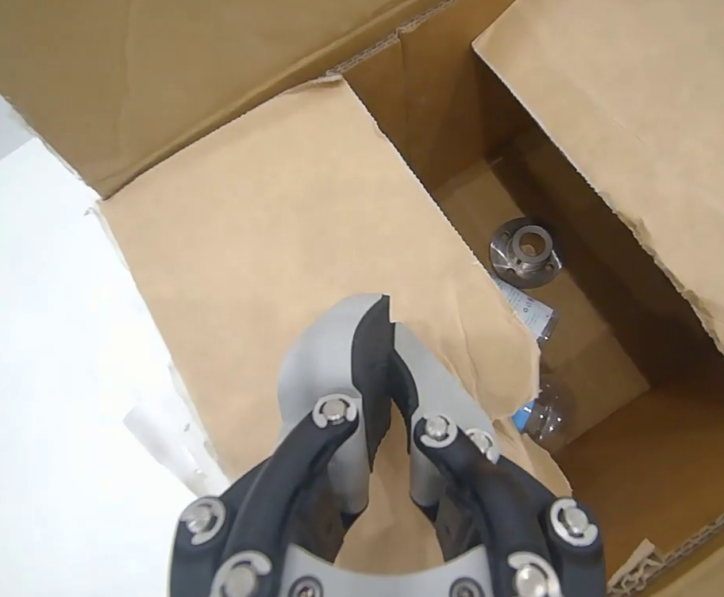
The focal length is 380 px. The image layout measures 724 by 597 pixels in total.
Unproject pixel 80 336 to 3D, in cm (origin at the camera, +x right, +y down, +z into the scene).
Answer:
(-24.7, 3.3, 33.8)

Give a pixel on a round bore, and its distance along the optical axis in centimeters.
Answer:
(528, 254), 28.9 centimeters

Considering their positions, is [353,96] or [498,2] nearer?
[353,96]

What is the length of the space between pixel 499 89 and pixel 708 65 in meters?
0.119

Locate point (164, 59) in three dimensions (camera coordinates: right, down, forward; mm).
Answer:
(-75, -91, 151)

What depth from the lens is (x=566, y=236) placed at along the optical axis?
0.948 ft

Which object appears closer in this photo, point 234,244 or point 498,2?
point 234,244

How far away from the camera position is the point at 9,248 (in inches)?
14.70

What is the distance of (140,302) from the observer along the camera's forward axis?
0.337 metres

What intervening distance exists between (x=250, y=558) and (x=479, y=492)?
4.4cm

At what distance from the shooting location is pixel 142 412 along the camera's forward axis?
1.024ft

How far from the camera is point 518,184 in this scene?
12.04 inches

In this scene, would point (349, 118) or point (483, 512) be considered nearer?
point (483, 512)

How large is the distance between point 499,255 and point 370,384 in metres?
0.219

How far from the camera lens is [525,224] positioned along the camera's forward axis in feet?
0.952

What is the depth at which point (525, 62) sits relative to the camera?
18.0 cm

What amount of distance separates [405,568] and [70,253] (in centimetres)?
39.8

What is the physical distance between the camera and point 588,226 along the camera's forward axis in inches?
11.34
